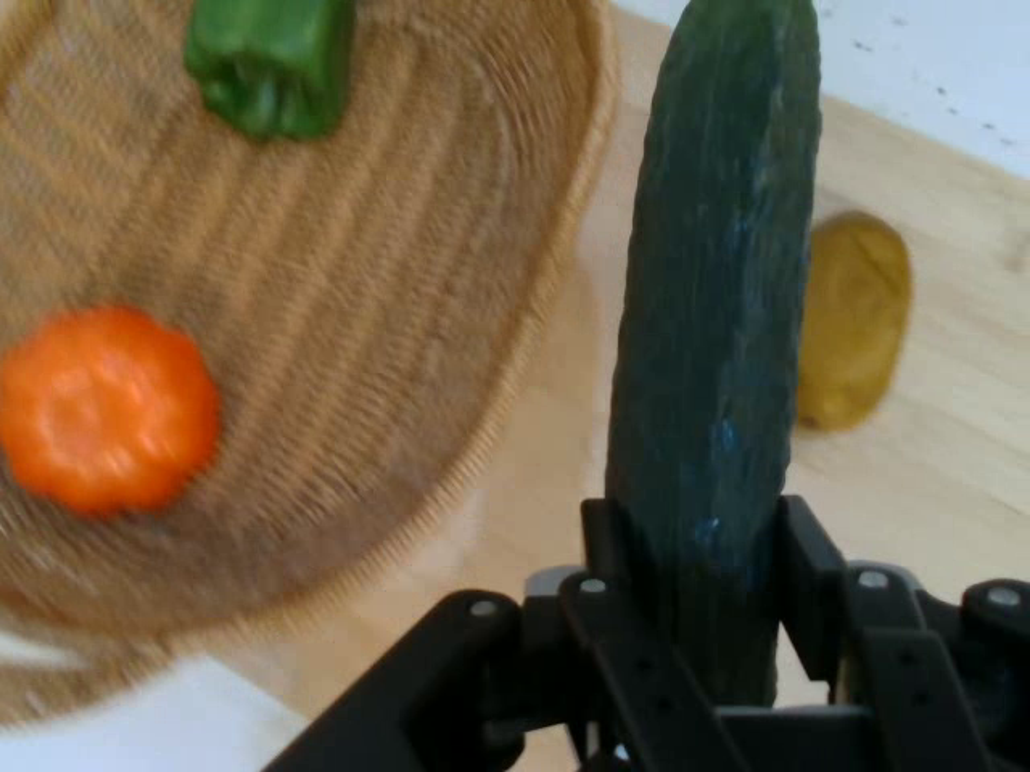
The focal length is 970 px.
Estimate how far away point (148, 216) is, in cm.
45.1
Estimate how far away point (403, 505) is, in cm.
39.3
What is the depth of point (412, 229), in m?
0.443
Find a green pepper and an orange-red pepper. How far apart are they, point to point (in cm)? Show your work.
Green pepper: at (271, 61), depth ≈ 40.2 cm
Orange-red pepper: at (107, 406), depth ≈ 37.1 cm
Offset across the image ≈ 15.1 cm
Depth offset = 40.2 - 37.1 = 3.1 cm
Total distance = √(offset across the image² + depth offset²) = √(15.1² + 3.1²) = 15.4 cm
